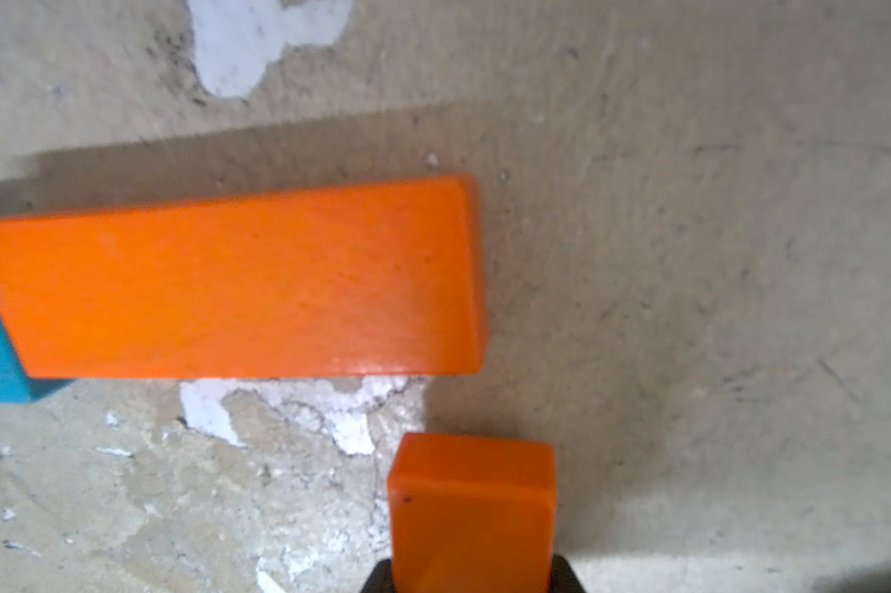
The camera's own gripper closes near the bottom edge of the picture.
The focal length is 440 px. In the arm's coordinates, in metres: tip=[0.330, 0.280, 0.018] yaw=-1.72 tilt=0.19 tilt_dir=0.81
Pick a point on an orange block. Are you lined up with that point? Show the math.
Orange block: pixel (471, 502)
Spot straight below the gripper: (470, 581)
Gap right in the image ~ 0.002 m
Gap up in the image ~ 0.029 m
Image right, in the arm's axes = (cos(yaw), sin(yaw)) = (cos(-1.72), sin(-1.72)) = (-0.149, -0.989)
Image up, in the arm's axes = (-sin(yaw), cos(yaw)) = (0.989, -0.149)
Move = gap right * image right + gap up * image up = 0.002 * (-0.149, -0.989) + 0.029 * (0.989, -0.149) = (0.028, -0.006) m
Target = tip + move = (0.330, 0.280) + (0.028, -0.006) = (0.358, 0.274) m
Length of the move = sqrt(0.028**2 + (-0.006)**2) = 0.029 m
Lined up (within 0.02 m)? 0.029 >= 0.02, so no
